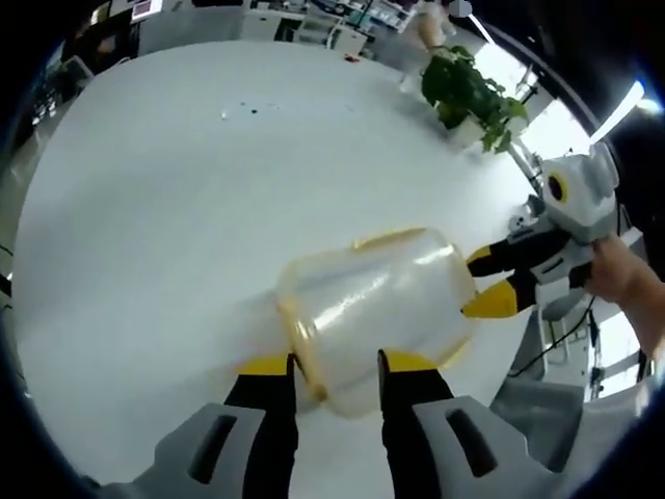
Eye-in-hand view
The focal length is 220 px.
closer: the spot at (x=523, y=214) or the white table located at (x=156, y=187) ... The white table located at (x=156, y=187)
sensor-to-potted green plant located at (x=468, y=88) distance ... 38.2 centimeters
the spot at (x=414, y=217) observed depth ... 31.1 centimeters
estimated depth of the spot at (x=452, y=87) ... 41.6 centimeters
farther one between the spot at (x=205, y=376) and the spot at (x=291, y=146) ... The spot at (x=291, y=146)
